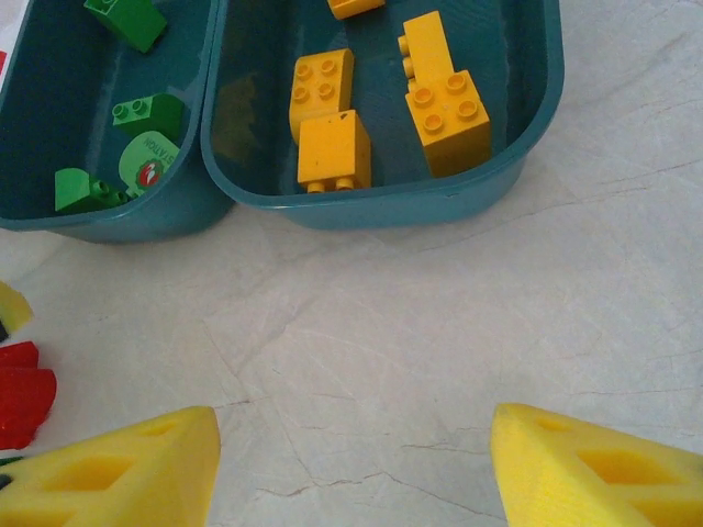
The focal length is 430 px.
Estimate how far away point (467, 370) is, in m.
0.206
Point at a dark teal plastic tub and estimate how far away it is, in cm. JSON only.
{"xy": [506, 41], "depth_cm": 24.5}
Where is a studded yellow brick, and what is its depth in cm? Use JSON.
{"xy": [453, 123], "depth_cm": 19.9}
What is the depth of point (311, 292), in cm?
24.4
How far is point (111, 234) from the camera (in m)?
0.257
